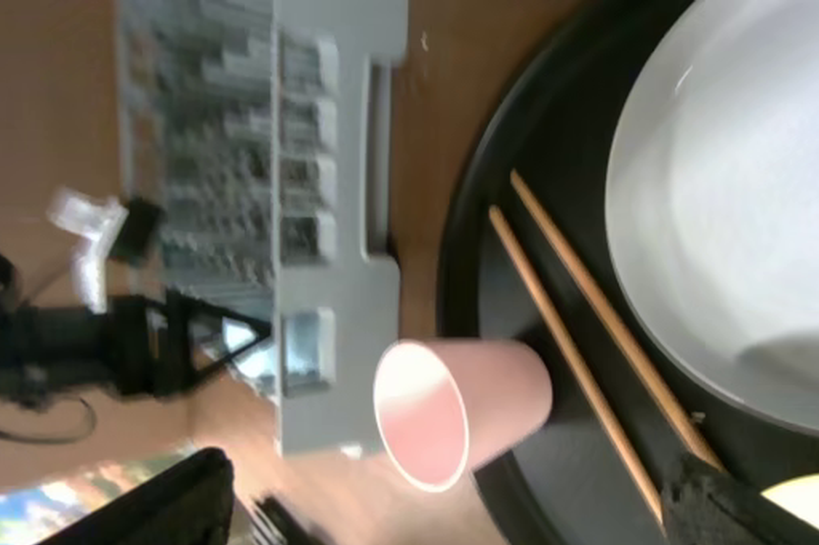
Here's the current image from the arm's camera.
Query: Determine the physical width of the pink cup.
Result: 68 mm
Query: How long would a straight line from the chopstick at (693, 440) to the pink cup at (461, 389) be?
Result: 114 mm
Query: Camera-to-chopstick at (693, 440) range?
Result: 248 mm
